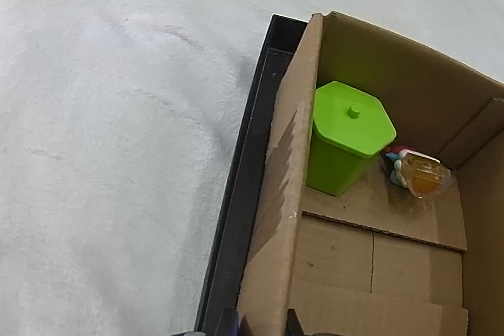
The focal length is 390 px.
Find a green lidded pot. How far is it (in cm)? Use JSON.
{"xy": [348, 135], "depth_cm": 20.6}
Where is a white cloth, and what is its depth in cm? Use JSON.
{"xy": [27, 109], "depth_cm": 24.3}
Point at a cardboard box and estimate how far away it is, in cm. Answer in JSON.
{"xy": [412, 241], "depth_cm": 24.5}
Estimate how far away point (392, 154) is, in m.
0.25
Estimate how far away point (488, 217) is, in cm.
22.8
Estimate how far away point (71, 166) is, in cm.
23.1
